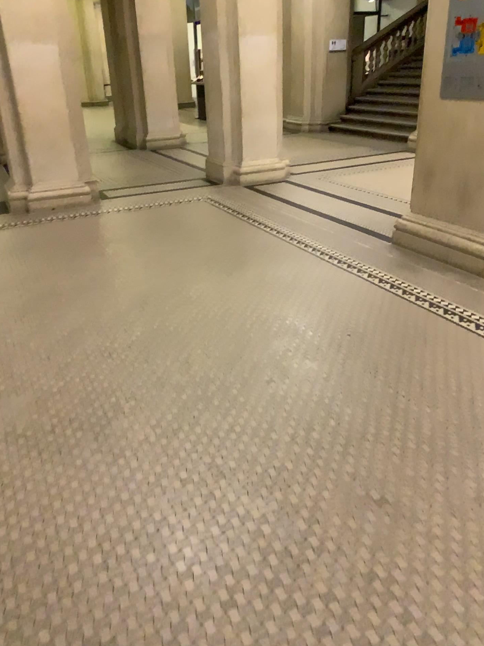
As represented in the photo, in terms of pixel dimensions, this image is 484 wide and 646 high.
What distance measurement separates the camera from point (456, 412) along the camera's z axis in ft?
8.08

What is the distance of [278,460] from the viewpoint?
2206 mm

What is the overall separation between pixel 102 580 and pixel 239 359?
146 cm

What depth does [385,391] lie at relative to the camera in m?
2.64

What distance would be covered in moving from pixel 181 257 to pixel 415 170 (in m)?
2.02

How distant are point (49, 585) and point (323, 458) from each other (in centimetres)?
110

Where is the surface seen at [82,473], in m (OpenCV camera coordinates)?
(-0.64, 0.60, 2.18)

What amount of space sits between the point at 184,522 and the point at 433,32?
146 inches

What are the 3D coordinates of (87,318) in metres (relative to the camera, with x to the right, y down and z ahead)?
(-1.00, -0.03, 3.52)

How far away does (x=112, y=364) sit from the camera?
9.72ft

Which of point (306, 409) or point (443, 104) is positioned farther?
point (443, 104)

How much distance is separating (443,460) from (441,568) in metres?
0.53

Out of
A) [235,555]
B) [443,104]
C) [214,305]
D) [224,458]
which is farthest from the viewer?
[443,104]

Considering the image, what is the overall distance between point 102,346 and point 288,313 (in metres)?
1.18

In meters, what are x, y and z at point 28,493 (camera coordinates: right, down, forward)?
(-0.82, 0.65, 2.08)

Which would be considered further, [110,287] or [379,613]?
[110,287]

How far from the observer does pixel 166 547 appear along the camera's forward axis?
1826mm

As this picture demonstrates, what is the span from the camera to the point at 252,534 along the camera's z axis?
186 cm

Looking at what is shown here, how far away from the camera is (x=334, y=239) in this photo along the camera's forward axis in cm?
486

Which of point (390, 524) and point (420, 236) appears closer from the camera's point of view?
point (390, 524)

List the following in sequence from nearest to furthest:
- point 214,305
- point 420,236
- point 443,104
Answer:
point 214,305 → point 443,104 → point 420,236

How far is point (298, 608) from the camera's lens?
1612 millimetres

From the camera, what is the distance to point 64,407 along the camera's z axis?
2.61 meters
